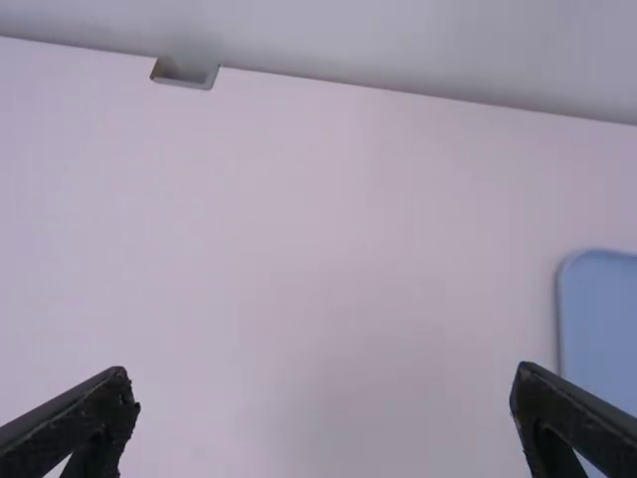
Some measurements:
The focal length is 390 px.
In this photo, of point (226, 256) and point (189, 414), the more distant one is point (226, 256).
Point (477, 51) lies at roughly 35 cm from the camera.
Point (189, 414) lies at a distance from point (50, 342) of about 12 cm.
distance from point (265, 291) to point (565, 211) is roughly 26 cm
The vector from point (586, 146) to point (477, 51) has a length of 13 cm.
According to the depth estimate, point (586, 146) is 36 cm from the camera.
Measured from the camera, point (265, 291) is 31 cm away.
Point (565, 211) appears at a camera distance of 33 cm.
